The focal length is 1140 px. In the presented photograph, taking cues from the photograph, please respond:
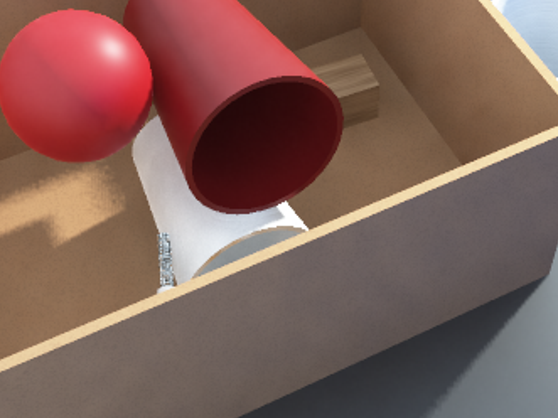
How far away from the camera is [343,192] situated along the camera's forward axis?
60.4cm

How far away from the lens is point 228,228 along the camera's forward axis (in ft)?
1.679

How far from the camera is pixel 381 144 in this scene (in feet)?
2.041

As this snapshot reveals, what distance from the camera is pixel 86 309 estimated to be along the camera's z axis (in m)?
0.568

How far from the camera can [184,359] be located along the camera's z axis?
0.471 m

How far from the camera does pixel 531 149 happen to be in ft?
1.541
